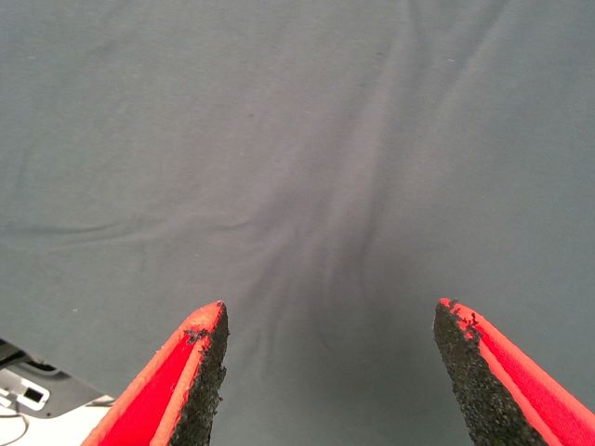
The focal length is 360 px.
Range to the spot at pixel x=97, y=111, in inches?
7.3
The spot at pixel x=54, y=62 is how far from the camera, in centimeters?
18.0
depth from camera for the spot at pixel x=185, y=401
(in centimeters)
6.5
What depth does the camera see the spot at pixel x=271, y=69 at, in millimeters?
184
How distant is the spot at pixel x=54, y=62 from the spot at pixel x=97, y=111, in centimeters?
3.1
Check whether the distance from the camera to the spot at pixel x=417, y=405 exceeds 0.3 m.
No.
